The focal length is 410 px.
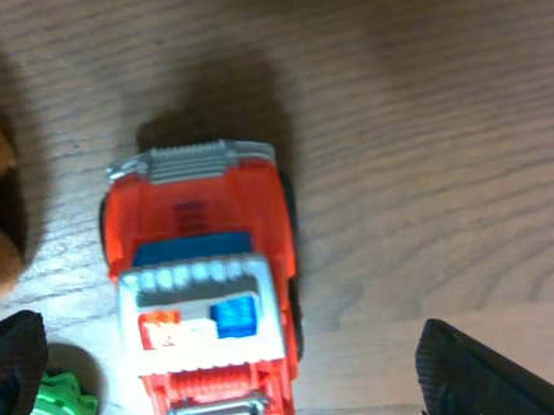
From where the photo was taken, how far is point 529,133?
0.168 meters

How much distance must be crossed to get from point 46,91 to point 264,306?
10.9 centimetres

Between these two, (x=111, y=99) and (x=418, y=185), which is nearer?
(x=111, y=99)

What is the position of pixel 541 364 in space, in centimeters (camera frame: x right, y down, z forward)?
(12.0, 7.2, 20.7)

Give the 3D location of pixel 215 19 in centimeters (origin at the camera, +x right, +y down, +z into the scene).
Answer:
(-2.1, -6.4, 13.8)

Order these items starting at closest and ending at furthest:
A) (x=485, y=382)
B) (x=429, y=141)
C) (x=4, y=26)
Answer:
(x=485, y=382) < (x=4, y=26) < (x=429, y=141)

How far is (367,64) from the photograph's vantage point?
0.494ft

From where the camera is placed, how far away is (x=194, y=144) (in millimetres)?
151

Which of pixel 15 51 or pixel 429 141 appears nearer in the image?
pixel 15 51

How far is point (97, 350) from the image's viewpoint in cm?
17.4

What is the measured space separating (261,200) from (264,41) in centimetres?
6.0

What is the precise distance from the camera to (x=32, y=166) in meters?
0.144

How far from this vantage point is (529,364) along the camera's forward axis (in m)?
0.206

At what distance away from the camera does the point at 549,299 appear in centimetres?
19.5

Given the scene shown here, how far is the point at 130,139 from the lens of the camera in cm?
14.7

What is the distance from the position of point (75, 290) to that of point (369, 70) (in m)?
0.144

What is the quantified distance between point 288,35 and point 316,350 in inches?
5.20

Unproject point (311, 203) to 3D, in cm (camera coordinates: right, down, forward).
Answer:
(1.3, -0.2, 16.5)

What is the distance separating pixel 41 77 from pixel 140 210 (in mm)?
67

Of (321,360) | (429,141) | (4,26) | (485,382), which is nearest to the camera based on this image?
(485,382)

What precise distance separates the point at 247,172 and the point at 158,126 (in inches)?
1.82

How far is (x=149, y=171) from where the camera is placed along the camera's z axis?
0.121 metres

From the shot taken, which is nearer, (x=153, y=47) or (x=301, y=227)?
(x=153, y=47)
